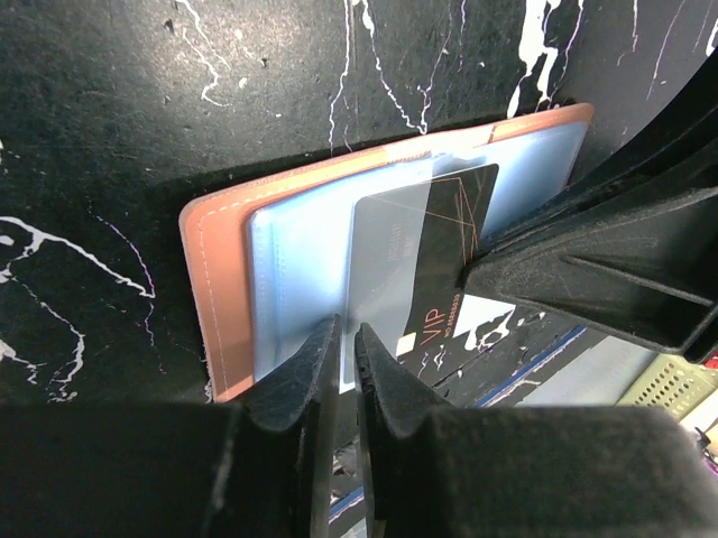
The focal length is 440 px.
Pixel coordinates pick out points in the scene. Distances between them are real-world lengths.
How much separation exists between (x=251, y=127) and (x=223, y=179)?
1.4 cm

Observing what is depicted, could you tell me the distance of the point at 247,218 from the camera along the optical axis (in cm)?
10.4

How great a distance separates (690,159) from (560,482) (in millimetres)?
143

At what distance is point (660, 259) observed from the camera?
14.9 cm

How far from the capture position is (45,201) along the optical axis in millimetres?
83

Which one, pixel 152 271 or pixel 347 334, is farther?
pixel 347 334

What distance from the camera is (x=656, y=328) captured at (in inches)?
6.31

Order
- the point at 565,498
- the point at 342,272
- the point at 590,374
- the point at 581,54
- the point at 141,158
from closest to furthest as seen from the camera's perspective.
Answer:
the point at 565,498 < the point at 141,158 < the point at 342,272 < the point at 581,54 < the point at 590,374

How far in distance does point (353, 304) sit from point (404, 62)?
73mm

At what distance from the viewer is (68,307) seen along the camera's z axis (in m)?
0.099

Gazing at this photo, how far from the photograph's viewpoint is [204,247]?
10.3 centimetres

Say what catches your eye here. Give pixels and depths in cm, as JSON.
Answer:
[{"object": "dark card", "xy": [449, 235], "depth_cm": 15.0}, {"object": "black marbled desk", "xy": [134, 101], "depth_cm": 8.3}, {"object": "card holder", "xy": [218, 291], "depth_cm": 11.2}]

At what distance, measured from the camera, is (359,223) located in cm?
12.4

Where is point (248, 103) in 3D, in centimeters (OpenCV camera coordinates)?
(-2.2, -3.7, 9.6)

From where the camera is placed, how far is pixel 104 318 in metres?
0.105

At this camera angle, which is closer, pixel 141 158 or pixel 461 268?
pixel 141 158

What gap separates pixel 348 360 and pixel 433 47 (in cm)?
10.5

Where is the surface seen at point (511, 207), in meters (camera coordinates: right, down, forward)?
(0.060, -0.024, 0.166)
